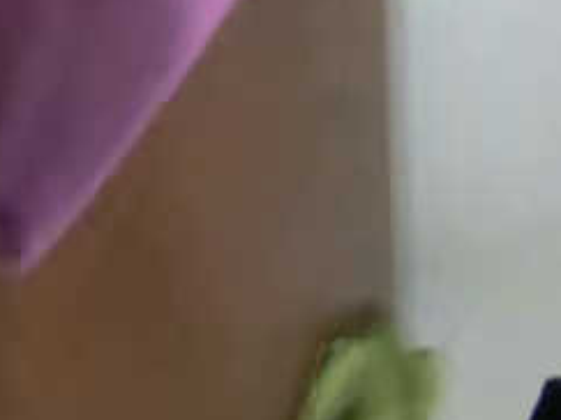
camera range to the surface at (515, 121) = 58 cm
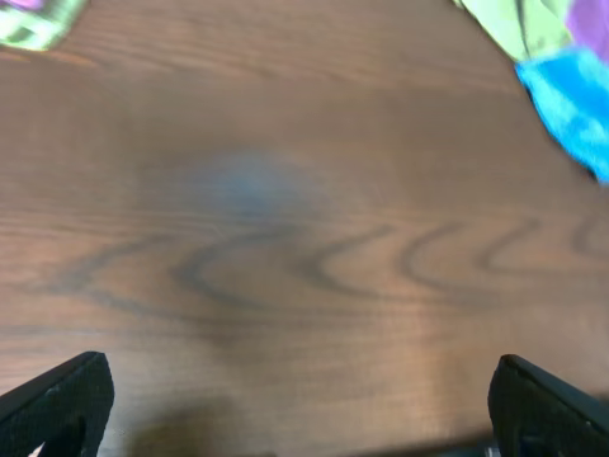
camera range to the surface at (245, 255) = 37 cm
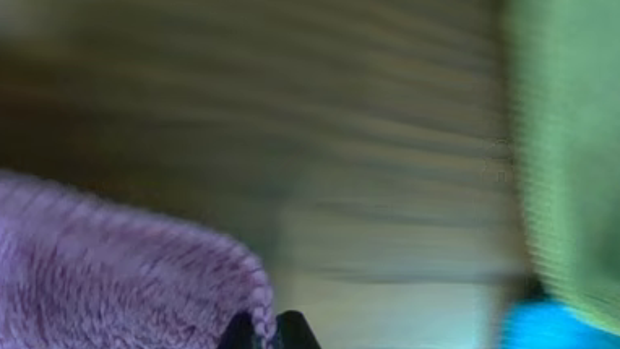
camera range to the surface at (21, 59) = 9 cm
